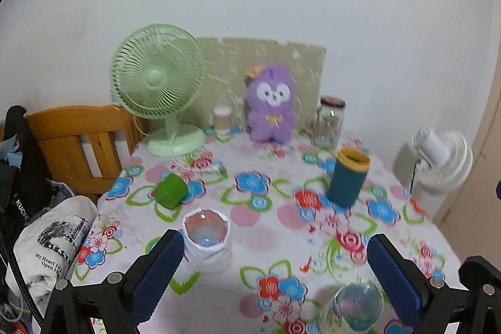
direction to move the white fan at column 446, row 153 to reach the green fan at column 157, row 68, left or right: left
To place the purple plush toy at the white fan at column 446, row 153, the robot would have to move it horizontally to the right in the image.
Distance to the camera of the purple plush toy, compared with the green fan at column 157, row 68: farther.
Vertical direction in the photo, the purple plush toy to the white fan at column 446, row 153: down.
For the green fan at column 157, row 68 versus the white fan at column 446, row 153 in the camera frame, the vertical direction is up.
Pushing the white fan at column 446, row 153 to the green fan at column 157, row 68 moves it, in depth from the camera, closer
